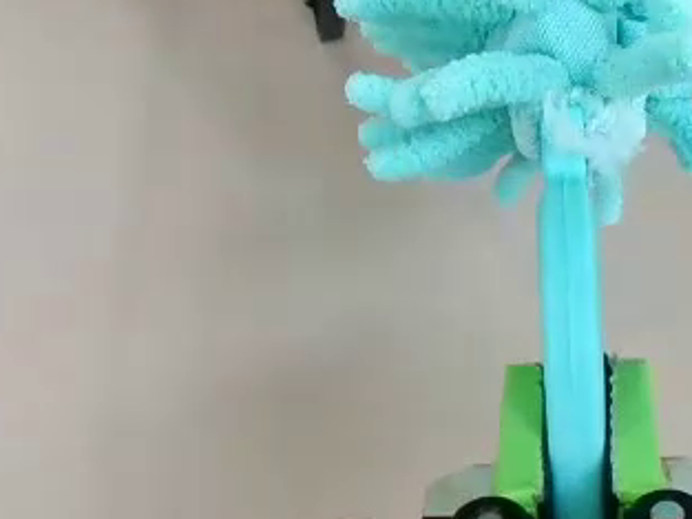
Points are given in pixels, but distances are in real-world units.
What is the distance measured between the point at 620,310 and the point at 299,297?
0.15 metres

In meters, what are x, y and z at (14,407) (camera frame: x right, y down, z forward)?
(-0.163, 0.073, 0.367)

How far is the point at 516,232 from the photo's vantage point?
371mm

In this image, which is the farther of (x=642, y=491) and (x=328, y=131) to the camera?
(x=328, y=131)

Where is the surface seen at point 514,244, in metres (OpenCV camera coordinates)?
(0.079, -0.007, 0.371)

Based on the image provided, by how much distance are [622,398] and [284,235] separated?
254mm

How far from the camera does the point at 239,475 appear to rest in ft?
1.21

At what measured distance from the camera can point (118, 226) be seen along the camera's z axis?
1.201ft

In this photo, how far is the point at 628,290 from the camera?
1.224 feet

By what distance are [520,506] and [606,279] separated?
282 millimetres

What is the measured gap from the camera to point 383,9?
125 millimetres

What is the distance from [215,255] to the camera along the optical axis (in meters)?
0.37

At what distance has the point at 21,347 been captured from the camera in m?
0.37

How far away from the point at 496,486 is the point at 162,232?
0.27 meters

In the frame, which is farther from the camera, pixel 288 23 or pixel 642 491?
pixel 288 23

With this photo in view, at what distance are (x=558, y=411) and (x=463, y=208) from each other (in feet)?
0.82

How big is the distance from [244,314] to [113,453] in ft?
0.31

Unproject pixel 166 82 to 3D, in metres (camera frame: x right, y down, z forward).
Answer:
(-0.086, -0.081, 0.365)

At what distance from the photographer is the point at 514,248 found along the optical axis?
0.37 meters

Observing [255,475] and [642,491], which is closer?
[642,491]

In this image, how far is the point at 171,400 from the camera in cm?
36.8
